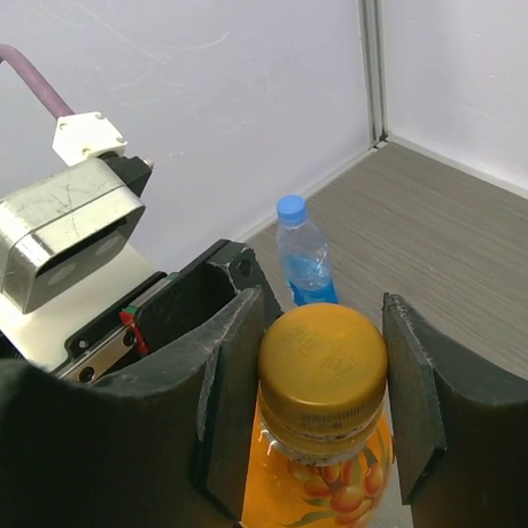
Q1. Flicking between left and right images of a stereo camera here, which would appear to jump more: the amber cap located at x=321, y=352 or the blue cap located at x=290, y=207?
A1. the amber cap

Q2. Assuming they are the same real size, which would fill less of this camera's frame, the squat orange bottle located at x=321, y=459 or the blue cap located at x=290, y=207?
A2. the blue cap

